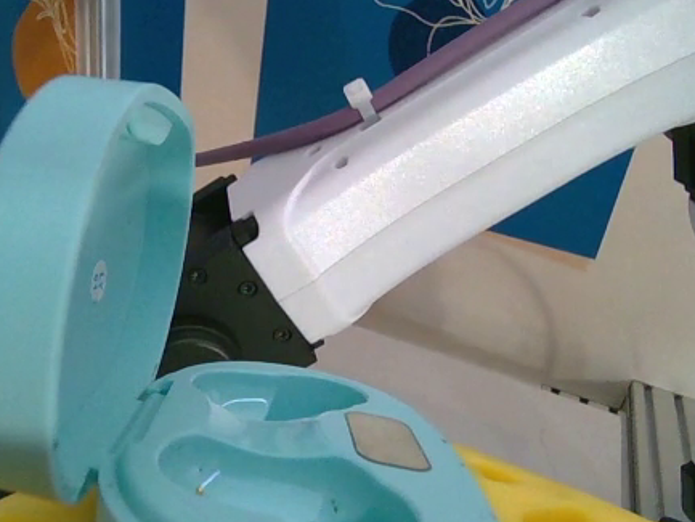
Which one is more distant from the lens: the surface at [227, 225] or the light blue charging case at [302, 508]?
The surface at [227, 225] is deeper.
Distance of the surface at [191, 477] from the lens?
2.5 inches from the camera.
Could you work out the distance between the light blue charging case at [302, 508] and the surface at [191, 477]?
Roughly 0.5 inches in a straight line.
